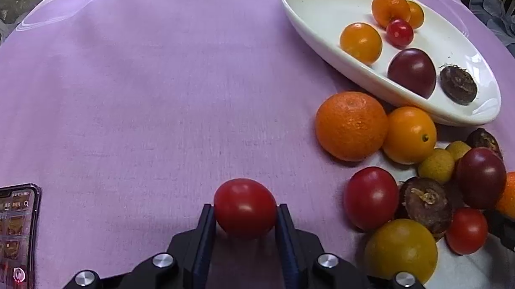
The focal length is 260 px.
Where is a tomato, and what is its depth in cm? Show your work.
Position in the image: (244, 205)
Edges: (214, 208), (275, 208)
Size in pixels = 275 − 214 = 61 px
Real size ≈ 2.7 cm
Depth = focal length × real size ÷ size in pixels = 260 × 2.7 ÷ 61 = 11.5 cm
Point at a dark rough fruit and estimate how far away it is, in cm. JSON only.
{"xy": [459, 85], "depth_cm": 16.8}
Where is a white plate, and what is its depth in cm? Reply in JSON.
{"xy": [321, 2], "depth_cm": 25.0}
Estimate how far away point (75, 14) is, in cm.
24.8
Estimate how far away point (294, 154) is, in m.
0.153
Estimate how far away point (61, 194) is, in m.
0.130
